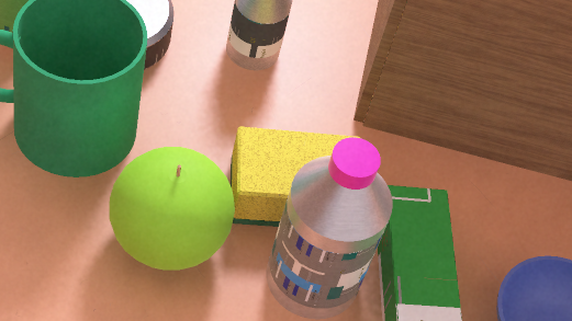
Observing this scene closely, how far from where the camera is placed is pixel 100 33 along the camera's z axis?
2.821 feet

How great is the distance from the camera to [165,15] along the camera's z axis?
91.7cm

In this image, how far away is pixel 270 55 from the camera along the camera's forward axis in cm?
93.7

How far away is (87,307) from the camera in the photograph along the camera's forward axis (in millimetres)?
802

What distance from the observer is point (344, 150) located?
73.1cm

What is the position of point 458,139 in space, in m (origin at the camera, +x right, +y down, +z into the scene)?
(0.133, -0.016, 0.922)

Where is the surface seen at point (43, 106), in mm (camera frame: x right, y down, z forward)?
(-160, -36, 803)

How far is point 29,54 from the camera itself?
84.8cm

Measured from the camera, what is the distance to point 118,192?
0.790m

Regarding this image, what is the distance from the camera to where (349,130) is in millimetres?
927

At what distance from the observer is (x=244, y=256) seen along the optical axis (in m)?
0.844

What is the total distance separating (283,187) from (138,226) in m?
0.112

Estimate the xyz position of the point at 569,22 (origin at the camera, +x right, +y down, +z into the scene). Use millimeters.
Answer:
(192, -93, 805)
